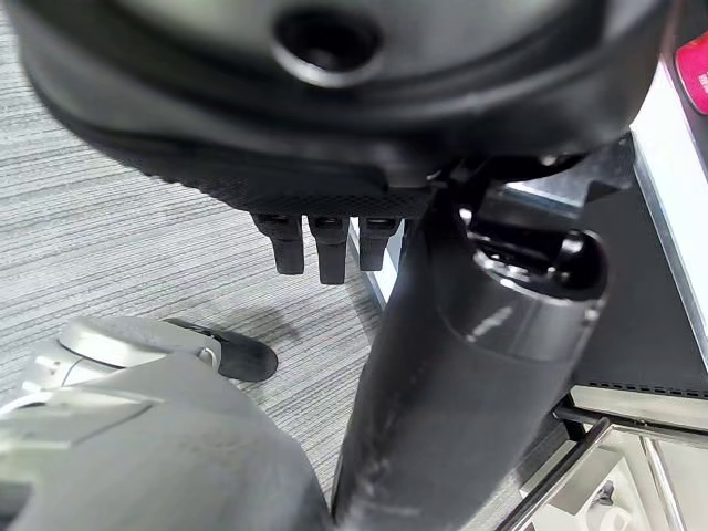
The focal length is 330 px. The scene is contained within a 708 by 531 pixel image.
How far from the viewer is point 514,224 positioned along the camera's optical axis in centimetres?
6.2

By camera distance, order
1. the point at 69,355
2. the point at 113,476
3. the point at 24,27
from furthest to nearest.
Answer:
the point at 69,355
the point at 113,476
the point at 24,27

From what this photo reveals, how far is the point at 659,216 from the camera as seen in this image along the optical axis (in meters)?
0.272

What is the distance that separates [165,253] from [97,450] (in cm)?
55.1

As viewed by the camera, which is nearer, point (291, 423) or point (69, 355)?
point (69, 355)

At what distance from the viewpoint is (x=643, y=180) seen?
27.1 centimetres

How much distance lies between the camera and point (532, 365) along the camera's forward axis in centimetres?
6.0

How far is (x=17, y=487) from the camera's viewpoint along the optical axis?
0.307ft

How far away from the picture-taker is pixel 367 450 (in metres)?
0.084

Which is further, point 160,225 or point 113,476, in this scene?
point 160,225

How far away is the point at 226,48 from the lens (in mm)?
43

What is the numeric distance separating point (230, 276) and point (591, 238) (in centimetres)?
63.5

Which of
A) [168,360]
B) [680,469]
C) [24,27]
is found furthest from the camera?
[680,469]

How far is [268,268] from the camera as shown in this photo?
654mm

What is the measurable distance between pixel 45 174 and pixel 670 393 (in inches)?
43.13

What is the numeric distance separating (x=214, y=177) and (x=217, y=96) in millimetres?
20

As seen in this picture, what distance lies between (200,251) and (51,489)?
1.860ft

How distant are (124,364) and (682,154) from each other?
46.9 centimetres

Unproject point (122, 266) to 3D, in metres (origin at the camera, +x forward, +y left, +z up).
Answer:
(0.559, 0.410, 0.022)

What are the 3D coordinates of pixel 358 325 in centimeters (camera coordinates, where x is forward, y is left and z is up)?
(72.3, 2.5, -10.0)

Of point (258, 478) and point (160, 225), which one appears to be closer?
point (258, 478)

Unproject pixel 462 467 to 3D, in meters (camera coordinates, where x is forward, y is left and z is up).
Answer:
(0.076, -0.021, -0.042)

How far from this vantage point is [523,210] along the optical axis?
2.39 inches
